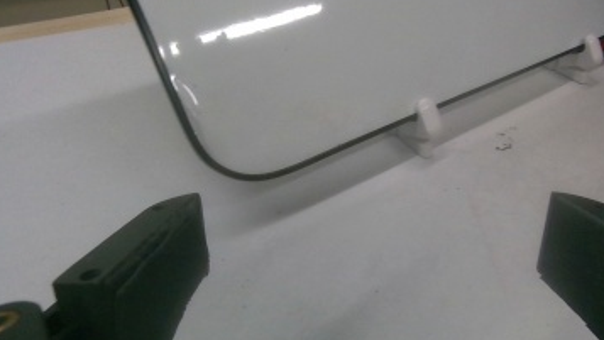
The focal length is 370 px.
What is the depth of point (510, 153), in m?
0.231
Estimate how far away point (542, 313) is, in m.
0.160
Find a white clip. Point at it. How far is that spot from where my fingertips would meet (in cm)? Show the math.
Where the fingertips would meet: at (368, 208), depth ≈ 11.4 cm
White clip: at (417, 132), depth ≈ 21.5 cm
Ahead = object depth - fingertip depth = 21.5 - 11.4 = 10.1 cm
Right of the fingertips ≈ 3.7 cm
Down from the fingertips ≈ -3.8 cm
Total distance = sqrt(ahead^2 + right^2 + down^2) = sqrt(10.1^2 + 3.7^2 + (-3.8)^2) = 11.4 cm
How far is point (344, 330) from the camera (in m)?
0.153
